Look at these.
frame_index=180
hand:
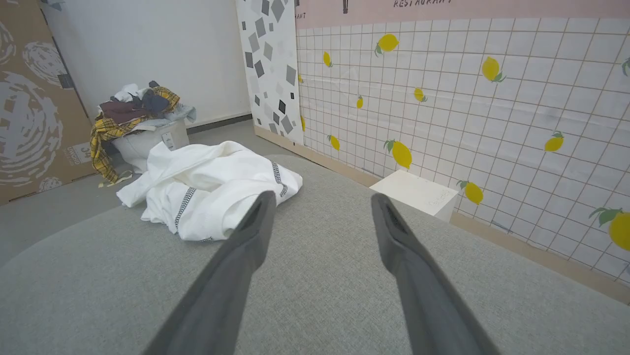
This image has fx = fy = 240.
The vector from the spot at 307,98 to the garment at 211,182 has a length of 91.5 cm.
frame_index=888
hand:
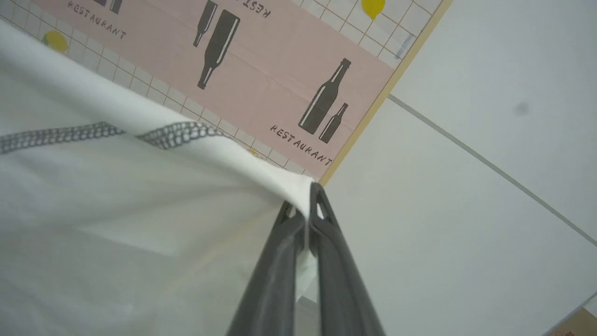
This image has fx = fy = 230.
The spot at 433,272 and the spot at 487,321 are 34.2 cm apart.
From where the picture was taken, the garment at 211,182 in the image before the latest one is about 32.8 cm away.
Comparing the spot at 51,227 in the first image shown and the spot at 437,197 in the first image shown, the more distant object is the spot at 51,227 in the first image shown.
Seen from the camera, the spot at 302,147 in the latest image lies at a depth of 57.5 cm.
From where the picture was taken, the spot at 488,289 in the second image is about 82.4 cm away.
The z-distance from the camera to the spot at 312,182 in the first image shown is 42.8 cm.
